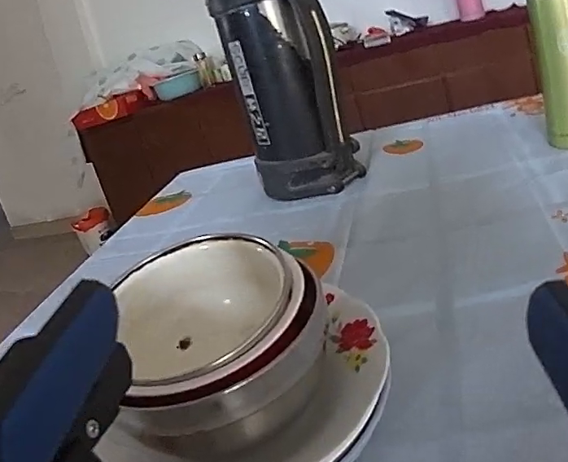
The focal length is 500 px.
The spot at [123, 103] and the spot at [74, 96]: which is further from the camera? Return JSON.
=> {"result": "spot at [74, 96]"}
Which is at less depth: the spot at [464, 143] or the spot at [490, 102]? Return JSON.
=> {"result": "spot at [464, 143]"}
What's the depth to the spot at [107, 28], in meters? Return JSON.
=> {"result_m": 2.79}
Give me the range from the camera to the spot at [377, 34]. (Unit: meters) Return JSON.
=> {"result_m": 2.29}
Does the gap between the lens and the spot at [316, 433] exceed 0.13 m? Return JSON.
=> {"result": true}
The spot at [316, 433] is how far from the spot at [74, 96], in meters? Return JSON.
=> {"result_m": 3.28}
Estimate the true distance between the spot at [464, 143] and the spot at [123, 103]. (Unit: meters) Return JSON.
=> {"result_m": 2.32}
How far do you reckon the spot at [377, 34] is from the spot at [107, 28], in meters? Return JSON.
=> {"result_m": 1.68}
